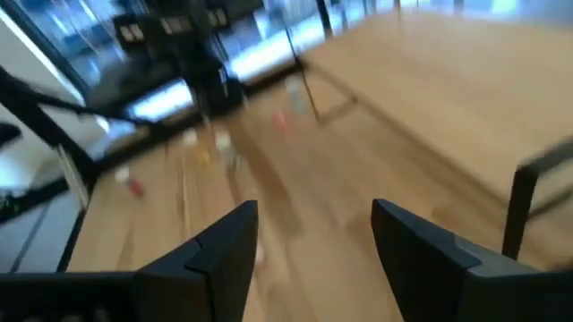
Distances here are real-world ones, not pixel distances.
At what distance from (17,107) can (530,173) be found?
0.807 meters

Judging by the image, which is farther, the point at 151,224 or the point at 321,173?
the point at 151,224

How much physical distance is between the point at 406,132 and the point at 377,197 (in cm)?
15.7

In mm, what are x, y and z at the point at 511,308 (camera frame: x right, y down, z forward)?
(36, 24, 48)

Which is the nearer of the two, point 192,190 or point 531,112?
point 531,112

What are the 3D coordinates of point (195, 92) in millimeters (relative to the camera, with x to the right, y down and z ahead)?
(-230, -163, 686)

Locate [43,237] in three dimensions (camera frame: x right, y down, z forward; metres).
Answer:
(-0.514, 0.158, 0.591)

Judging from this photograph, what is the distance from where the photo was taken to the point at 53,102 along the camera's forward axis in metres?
0.599

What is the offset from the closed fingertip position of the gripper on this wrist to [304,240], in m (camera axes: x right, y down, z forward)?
(0.006, 0.085, 0.271)

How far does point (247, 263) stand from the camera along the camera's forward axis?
88 mm

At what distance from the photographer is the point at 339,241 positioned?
1.189 feet

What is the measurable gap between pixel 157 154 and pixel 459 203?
633mm

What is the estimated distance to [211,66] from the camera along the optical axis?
67.2cm

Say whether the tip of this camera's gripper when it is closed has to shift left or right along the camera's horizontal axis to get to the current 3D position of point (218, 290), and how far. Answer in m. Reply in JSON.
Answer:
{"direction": "left", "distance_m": 0.027}

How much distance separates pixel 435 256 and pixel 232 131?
61.7 centimetres

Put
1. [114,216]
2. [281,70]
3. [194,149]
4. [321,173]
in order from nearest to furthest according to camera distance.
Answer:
[321,173]
[114,216]
[194,149]
[281,70]

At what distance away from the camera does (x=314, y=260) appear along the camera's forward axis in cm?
35.4

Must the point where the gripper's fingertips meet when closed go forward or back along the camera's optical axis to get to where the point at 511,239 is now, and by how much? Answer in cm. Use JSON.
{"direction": "forward", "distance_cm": 7.1}

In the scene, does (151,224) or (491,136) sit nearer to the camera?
(491,136)

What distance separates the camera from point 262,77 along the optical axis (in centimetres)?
74.8

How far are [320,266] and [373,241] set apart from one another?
7.1 centimetres

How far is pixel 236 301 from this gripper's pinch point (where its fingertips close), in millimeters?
45

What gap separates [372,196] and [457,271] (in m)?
0.343

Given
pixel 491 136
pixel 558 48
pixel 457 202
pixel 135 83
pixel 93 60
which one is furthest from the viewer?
pixel 93 60

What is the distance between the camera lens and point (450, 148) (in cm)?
21.8

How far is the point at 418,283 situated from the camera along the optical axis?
7.5 centimetres

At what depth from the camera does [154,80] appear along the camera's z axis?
3.202ft
